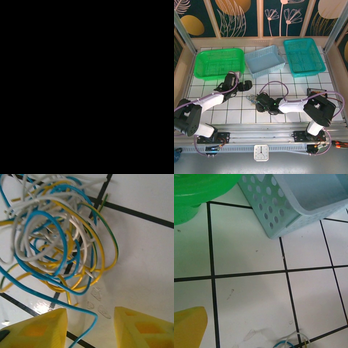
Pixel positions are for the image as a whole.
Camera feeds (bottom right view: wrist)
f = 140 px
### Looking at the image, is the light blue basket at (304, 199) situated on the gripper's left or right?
Right, as far as I can tell.

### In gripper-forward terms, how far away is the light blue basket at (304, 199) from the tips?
8.8 inches forward.

